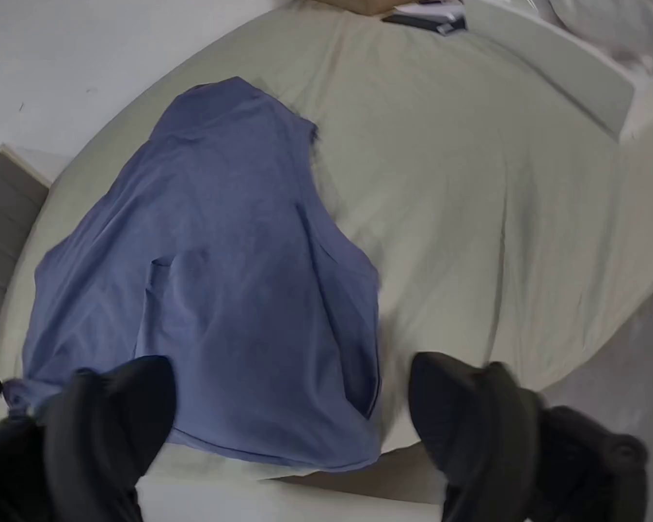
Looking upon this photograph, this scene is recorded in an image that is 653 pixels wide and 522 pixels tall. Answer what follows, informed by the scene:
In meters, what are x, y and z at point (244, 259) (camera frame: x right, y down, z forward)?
(-0.073, -0.001, 0.237)

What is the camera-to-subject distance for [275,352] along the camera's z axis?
18.6cm

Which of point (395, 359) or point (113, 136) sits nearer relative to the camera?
point (395, 359)

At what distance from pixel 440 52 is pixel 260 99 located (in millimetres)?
257

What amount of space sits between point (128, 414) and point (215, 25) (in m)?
1.166

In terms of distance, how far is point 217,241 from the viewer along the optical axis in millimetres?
258

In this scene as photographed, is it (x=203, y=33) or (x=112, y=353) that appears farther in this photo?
(x=203, y=33)

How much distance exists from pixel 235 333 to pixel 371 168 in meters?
0.179

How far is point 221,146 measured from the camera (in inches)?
11.97

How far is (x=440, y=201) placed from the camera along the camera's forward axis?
0.200 meters

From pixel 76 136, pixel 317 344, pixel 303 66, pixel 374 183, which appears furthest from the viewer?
pixel 76 136

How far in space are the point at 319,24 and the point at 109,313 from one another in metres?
0.662

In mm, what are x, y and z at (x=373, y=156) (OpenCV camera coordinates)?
(44, -95, 239)

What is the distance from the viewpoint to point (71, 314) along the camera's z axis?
28.1cm

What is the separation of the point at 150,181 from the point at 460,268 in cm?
40.1

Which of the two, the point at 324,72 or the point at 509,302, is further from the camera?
the point at 324,72

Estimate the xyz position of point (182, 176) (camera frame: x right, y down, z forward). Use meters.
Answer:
(-0.185, -0.109, 0.312)

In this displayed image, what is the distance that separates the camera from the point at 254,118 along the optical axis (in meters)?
0.308

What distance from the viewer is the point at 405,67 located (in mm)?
286

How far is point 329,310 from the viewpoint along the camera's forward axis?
192 millimetres

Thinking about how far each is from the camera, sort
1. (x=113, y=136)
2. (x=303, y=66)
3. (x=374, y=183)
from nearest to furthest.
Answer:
(x=374, y=183) < (x=303, y=66) < (x=113, y=136)

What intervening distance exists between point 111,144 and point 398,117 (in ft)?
2.576

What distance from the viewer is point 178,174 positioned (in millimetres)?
320
